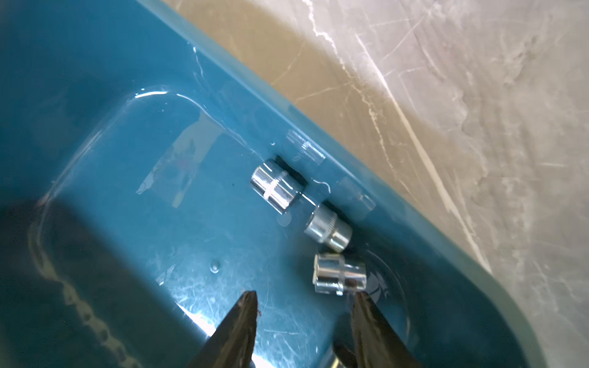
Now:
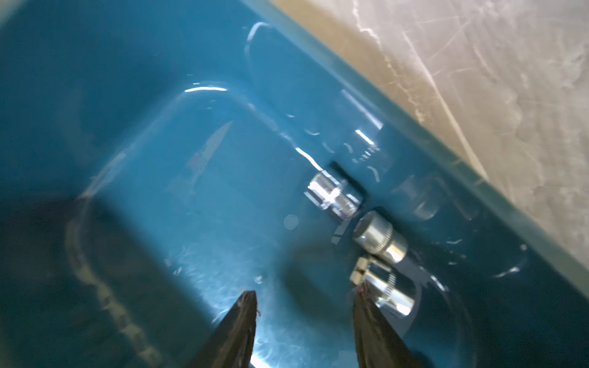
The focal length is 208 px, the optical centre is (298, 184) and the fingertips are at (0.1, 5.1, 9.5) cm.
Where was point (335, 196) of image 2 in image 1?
[274, 186]
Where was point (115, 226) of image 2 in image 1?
[76, 226]
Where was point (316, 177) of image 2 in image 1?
[256, 170]
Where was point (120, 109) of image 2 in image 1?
[72, 115]
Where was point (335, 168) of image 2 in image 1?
[276, 161]
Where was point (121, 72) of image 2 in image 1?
[70, 80]
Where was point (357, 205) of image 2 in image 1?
[297, 193]
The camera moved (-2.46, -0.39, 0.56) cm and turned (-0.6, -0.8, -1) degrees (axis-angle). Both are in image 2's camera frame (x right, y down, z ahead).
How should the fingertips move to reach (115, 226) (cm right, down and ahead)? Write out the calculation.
Match in image 1: (76, 226)
Lens distortion: small
Without the rotation = (76, 226) rotated by (0.6, 0.8, 1) degrees = (82, 219)
Parallax in x = 82 - 115 = -33 px
Pixels from centre = 82 - 298 = -216 px
Depth = (focal length · move right - pixels from centre · move ahead) / parallax = (208 · (-2.46) - (-216) · 0.56) / (-33) = (-511.68 - (-120.96)) / (-33) = -390.72 / (-33) = 11.8 cm
Right of the camera ≈ -10.5 cm
Down from the camera ≈ 2.2 cm
Offset = (right, down, depth) - fingertips = (-10.5, 2.2, 11.8) - (0.1, 5.1, 9.5) = (-10.6, -2.9, 2.3) cm
Between the fingers? no
